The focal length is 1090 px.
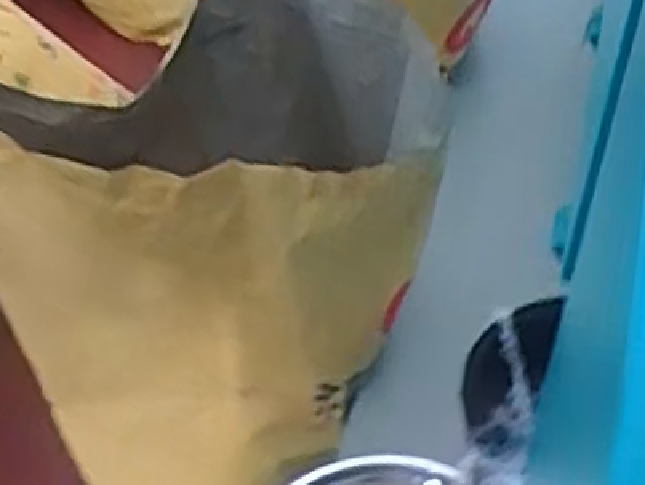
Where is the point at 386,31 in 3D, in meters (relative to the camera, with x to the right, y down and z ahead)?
(0.053, -0.171, 0.904)

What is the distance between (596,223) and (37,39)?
82.9cm

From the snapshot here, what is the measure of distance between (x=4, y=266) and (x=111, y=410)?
0.227m

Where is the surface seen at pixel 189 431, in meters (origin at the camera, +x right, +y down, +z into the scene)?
(-0.134, 0.191, 1.113)

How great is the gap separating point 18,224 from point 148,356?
20.8 cm

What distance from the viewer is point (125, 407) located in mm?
1131

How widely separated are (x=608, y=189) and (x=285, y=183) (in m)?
0.231

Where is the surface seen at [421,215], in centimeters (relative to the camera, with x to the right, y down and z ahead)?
(7.2, -2.0, 79.9)

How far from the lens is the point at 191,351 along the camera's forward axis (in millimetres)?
1044

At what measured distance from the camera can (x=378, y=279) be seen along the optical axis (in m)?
0.856

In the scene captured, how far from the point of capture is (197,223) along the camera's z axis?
2.846 ft

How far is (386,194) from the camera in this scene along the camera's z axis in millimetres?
788

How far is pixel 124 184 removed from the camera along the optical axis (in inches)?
31.98

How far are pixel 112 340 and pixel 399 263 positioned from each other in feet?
1.128

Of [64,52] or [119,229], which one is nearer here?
[119,229]

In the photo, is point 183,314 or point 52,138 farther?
point 183,314

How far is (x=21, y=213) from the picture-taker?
0.907 m

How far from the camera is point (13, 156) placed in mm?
837

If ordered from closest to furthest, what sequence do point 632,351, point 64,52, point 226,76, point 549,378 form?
point 632,351, point 549,378, point 226,76, point 64,52

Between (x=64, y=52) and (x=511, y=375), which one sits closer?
(x=511, y=375)

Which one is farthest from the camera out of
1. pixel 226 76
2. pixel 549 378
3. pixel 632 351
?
pixel 226 76

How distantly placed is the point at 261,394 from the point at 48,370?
0.224 meters
